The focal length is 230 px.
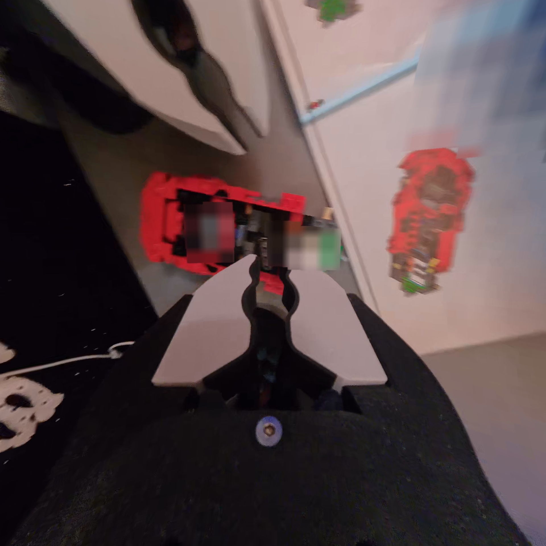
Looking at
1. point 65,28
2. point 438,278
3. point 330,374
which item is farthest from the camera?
point 438,278

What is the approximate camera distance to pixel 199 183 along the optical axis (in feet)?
0.51

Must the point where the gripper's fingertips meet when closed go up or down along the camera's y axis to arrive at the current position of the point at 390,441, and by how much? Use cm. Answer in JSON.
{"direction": "down", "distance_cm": 4.5}

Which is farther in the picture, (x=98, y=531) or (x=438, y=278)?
(x=438, y=278)

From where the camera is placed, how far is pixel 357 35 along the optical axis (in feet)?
0.44

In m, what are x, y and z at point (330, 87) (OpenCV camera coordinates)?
(0.035, -0.114, 0.140)

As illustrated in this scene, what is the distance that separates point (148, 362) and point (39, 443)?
17.2cm

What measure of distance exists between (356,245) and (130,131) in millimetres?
202

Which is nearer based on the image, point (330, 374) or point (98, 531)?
point (98, 531)

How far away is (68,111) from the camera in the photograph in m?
0.20

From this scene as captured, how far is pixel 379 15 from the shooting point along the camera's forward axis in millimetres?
130

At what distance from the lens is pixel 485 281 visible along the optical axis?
0.504ft

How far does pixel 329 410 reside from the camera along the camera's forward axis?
5.6 centimetres

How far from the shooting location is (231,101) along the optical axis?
166 mm

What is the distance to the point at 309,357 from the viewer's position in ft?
0.23

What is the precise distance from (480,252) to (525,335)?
0.217ft

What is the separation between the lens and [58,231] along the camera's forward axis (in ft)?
0.65

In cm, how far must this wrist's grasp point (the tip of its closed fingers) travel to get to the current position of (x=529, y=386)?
20.4

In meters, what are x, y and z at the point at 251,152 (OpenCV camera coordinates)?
(-0.016, -0.090, 0.170)

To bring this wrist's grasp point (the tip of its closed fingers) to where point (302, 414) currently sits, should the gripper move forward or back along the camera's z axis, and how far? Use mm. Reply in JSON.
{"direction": "back", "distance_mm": 91}

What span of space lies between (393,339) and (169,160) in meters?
0.20

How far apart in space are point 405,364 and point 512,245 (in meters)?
0.14

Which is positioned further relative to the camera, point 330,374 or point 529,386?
point 529,386

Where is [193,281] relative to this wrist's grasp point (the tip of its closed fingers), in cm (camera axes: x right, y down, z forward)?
(-7.1, 1.8, 6.3)

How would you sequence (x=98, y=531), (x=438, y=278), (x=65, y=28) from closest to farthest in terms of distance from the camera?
(x=98, y=531) → (x=65, y=28) → (x=438, y=278)

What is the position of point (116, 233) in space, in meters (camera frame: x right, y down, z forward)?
(-0.146, -0.037, 0.213)

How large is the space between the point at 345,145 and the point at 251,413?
0.17 m
